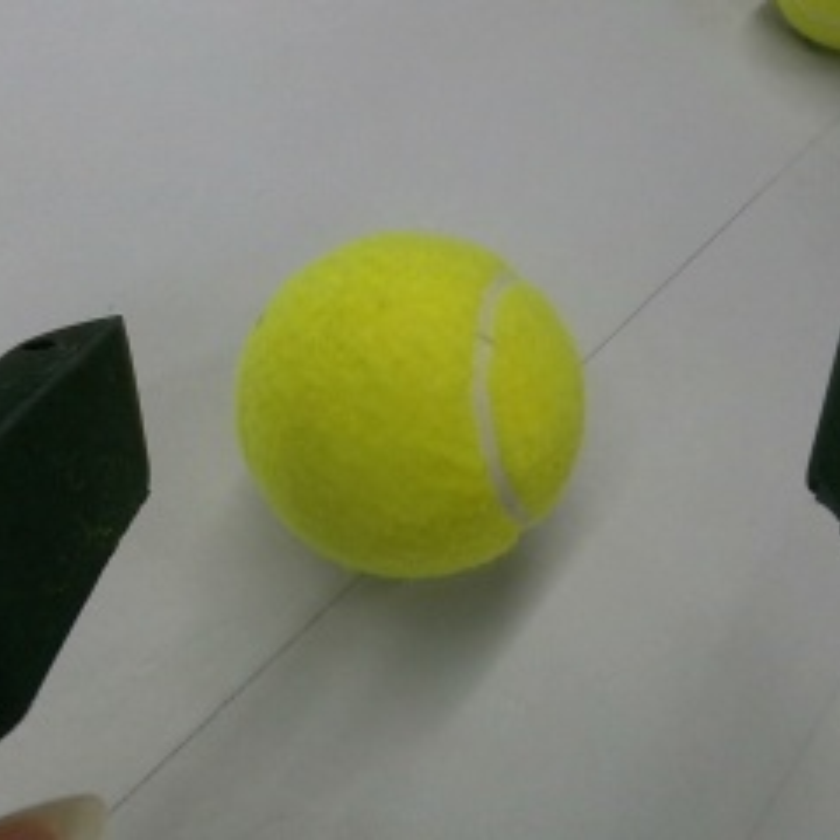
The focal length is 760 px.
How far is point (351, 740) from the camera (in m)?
0.148
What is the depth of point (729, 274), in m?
0.224
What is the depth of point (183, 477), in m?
0.171
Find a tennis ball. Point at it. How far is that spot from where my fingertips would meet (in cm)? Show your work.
Where the fingertips would meet: at (463, 387), depth ≈ 10.8 cm
Tennis ball: at (407, 386), depth ≈ 11.8 cm
Forward = object depth - fingertip depth = 11.8 - 10.8 = 1.0 cm
Right of the fingertips ≈ -0.8 cm
Down from the fingertips ≈ -0.1 cm
Distance = sqrt(forward^2 + right^2 + down^2) = sqrt(1.0^2 + (-0.8)^2 + (-0.1)^2) = 1.3 cm
